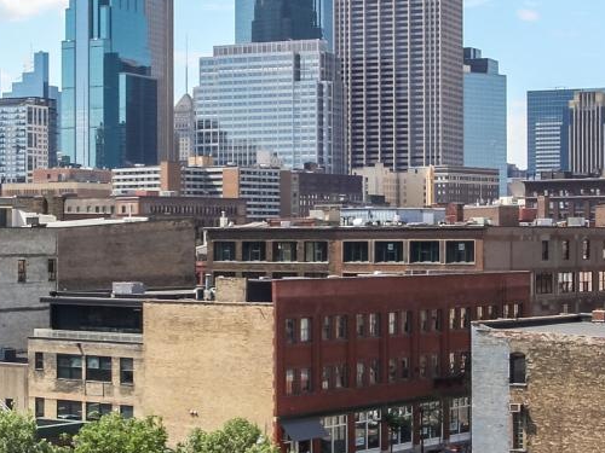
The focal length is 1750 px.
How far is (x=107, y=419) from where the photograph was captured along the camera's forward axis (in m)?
66.4

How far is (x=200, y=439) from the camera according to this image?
67451mm

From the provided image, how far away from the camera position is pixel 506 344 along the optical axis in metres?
77.4

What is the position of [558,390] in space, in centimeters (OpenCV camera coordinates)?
(1095, 706, 7597)

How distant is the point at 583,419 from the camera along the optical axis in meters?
75.0

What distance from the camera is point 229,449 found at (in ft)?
222

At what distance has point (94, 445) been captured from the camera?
64.1 meters

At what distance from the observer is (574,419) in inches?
2963

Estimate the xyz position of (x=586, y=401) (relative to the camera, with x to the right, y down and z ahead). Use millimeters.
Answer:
(11983, 7431, 75032)

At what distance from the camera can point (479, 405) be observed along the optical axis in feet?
255

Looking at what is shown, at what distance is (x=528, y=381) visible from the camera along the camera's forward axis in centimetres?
7689
